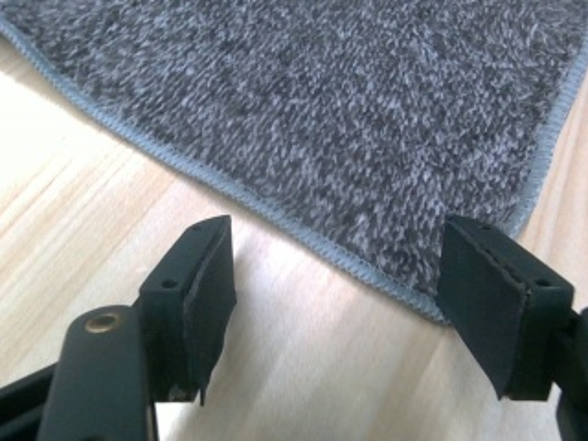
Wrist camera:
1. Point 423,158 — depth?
Its depth is about 4.9 in.
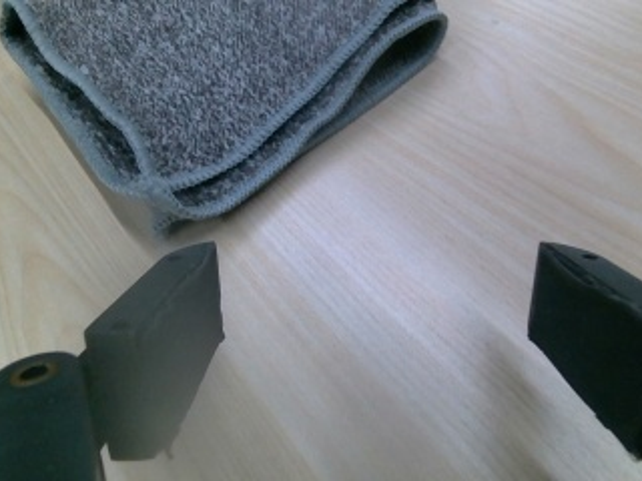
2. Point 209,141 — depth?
Its depth is about 6.2 in.
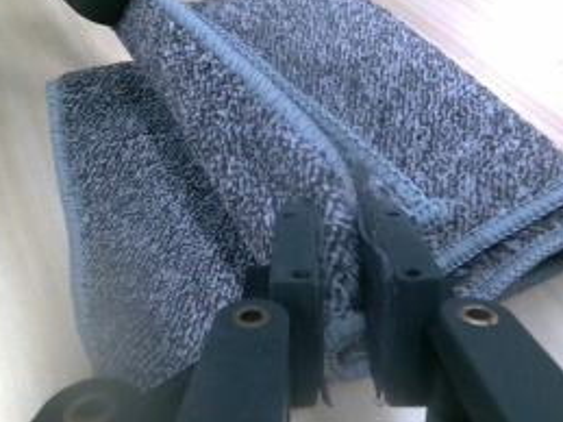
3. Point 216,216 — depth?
Its depth is about 5.6 in.
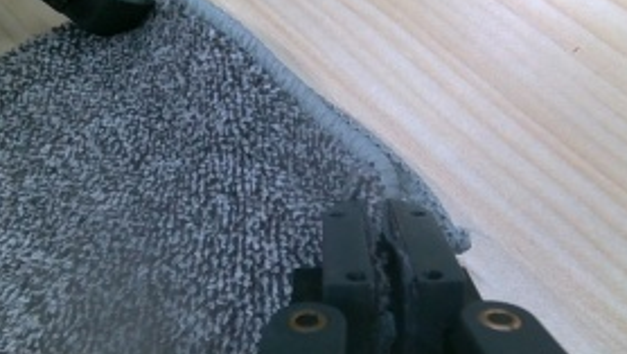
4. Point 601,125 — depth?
Its depth is about 4.9 in.
